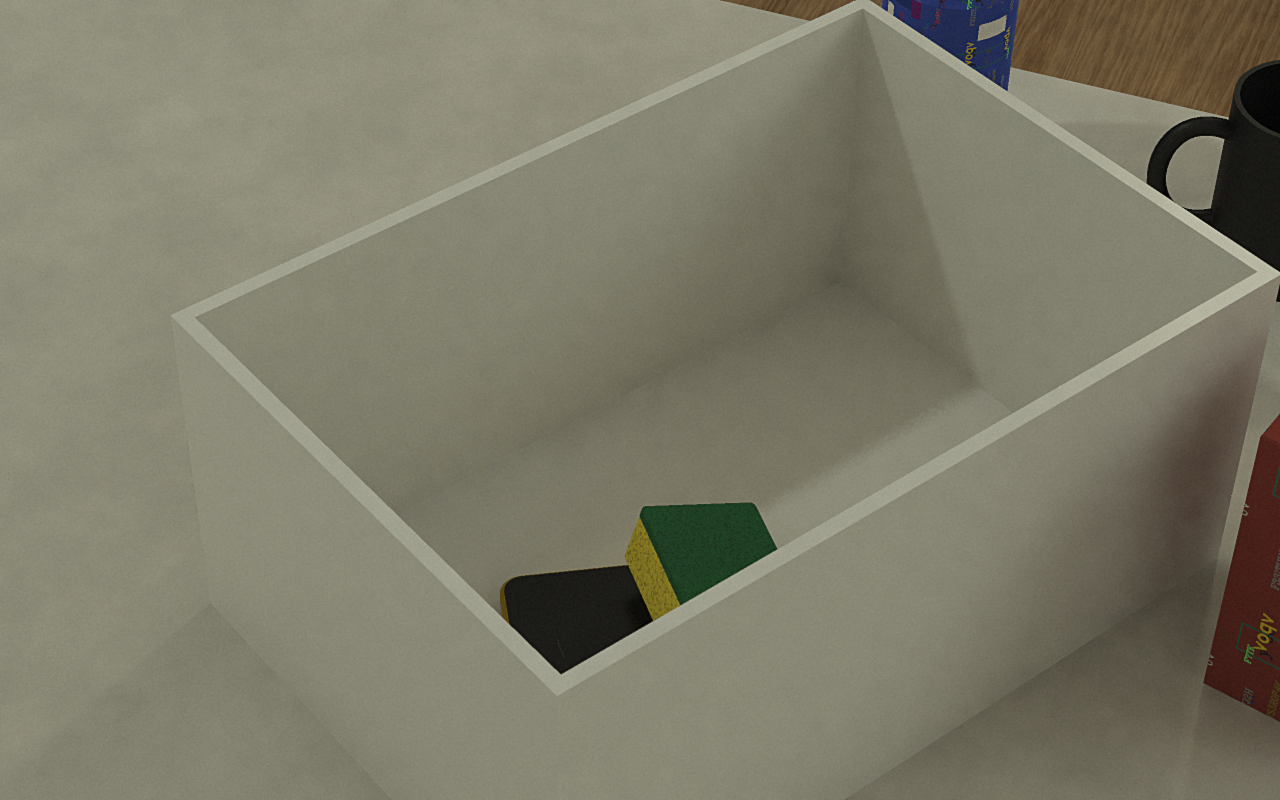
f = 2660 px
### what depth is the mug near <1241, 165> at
From where the picture was taken, the mug near <1241, 165> is about 133 cm away.

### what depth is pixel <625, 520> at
From where the picture was taken, pixel <625, 520> is about 124 cm away.

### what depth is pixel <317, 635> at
From where the picture was taken, pixel <317, 635> is about 110 cm away.

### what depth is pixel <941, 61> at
From where the picture was taken, pixel <941, 61> is about 122 cm away.

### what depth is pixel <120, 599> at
From where the picture was taken, pixel <120, 599> is about 120 cm away.

